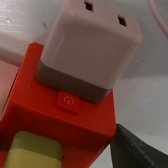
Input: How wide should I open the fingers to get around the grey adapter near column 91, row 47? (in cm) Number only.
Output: 4.0
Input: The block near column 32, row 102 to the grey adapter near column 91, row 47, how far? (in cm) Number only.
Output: 3.8
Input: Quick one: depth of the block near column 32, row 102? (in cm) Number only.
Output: 12.4
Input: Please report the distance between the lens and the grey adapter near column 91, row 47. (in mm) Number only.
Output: 119
